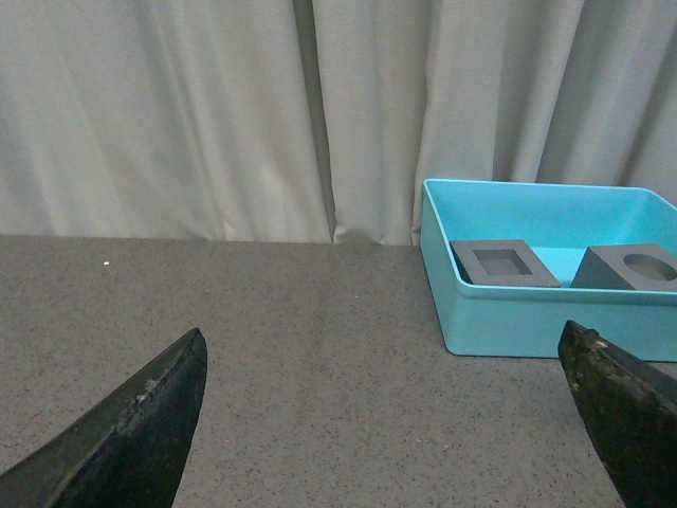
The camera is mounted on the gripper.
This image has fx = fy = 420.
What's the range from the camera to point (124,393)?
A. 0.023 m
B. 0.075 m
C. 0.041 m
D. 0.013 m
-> B
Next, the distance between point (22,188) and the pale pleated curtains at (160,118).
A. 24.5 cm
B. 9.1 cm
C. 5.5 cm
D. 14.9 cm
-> A
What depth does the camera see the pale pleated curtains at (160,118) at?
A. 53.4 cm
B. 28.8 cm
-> A
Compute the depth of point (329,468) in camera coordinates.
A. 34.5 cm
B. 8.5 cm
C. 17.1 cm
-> A
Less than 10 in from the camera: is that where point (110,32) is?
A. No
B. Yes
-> A
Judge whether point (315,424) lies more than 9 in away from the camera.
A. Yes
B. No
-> A
